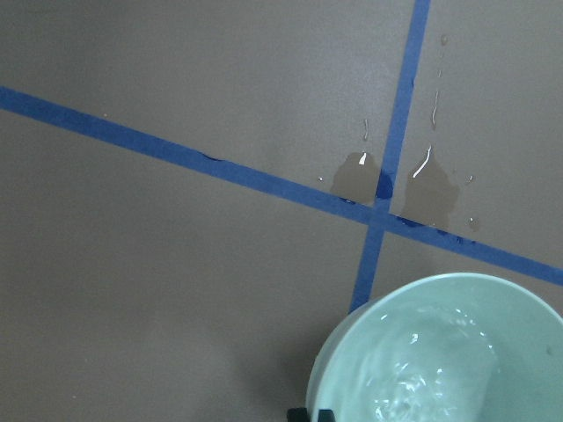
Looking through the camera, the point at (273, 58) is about 22.7 cm away.
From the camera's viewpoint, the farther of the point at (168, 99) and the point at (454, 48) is the point at (454, 48).
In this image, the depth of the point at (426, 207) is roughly 23.7 cm.
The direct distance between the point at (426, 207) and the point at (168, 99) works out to 15.5 cm.
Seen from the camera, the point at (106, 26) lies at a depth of 21.0 cm.
